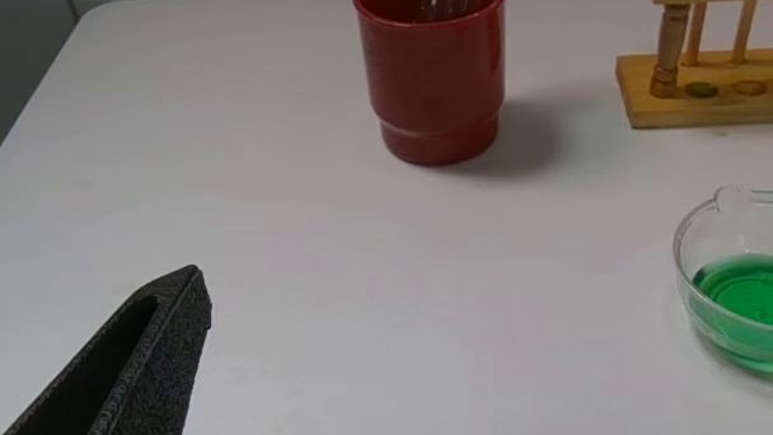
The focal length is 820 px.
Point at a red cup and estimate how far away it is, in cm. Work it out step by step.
Position in the image: (431, 59)
Edge pixels: (365, 60), (502, 63)
Size in the image = √((502 − 365)² + (63 − 60)²) = 137 px
Physical size ≈ 7.3 cm
Depth = focal length × physical size ÷ size in the image = 820 × 7.3 ÷ 137 = 43.7 cm
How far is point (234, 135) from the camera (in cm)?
49.9
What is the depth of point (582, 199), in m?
0.445
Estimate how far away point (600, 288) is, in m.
0.398
